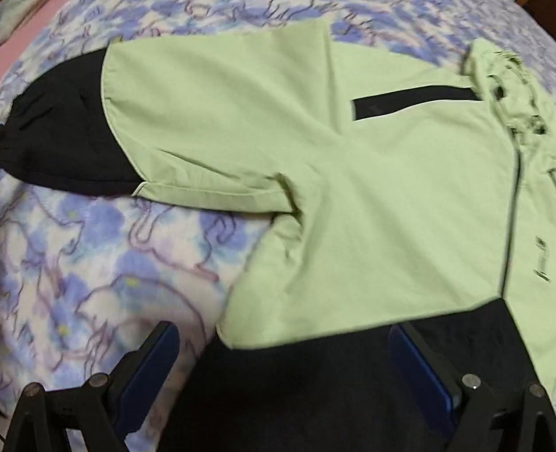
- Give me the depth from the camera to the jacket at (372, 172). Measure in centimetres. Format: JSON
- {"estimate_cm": 23.0}
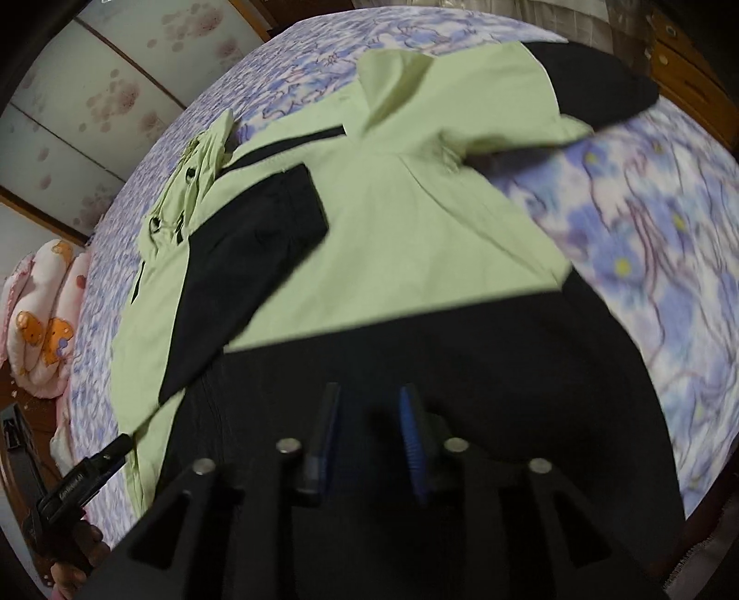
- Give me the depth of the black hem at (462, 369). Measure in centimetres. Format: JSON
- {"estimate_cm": 14.3}
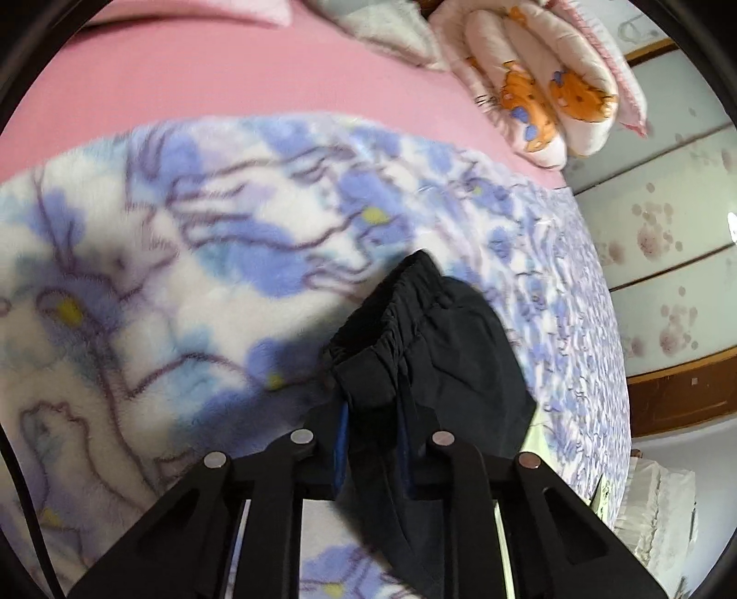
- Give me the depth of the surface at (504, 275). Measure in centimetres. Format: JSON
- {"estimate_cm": 24.1}
